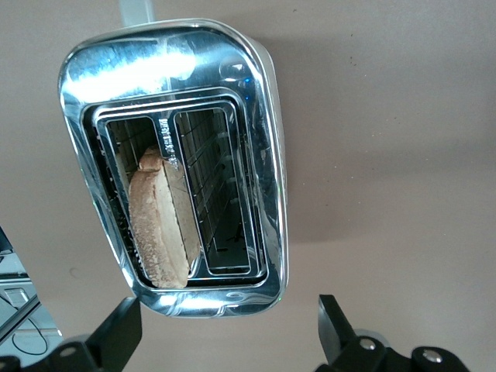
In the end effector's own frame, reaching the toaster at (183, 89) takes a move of 3 cm left, 12 cm up and 4 cm forward.
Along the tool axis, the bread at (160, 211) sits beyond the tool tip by 4 cm.
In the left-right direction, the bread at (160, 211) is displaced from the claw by 5 cm left.
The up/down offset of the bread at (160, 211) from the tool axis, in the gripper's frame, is 4 cm up.
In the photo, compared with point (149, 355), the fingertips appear higher.
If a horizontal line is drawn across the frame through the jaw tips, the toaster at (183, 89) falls above it.
